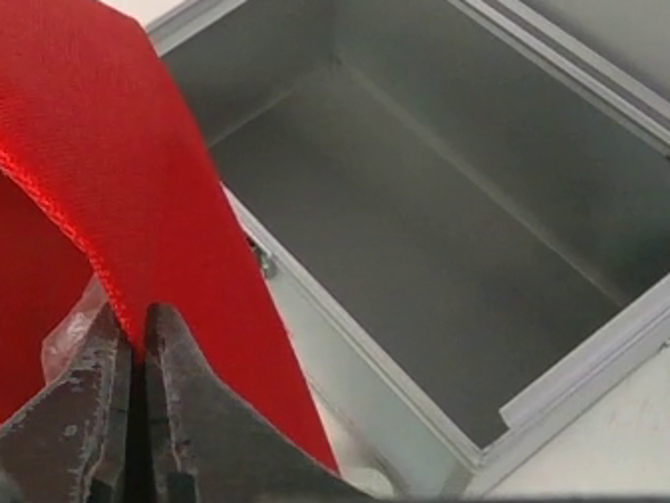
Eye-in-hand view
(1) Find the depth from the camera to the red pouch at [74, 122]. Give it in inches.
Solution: 5.5 inches
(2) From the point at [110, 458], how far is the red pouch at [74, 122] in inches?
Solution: 3.0 inches
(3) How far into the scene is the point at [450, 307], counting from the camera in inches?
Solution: 18.4 inches
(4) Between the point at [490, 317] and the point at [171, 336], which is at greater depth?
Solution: the point at [490, 317]
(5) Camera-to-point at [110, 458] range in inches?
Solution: 3.2 inches
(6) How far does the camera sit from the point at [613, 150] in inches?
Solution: 16.1 inches
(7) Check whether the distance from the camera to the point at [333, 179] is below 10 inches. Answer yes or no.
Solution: no
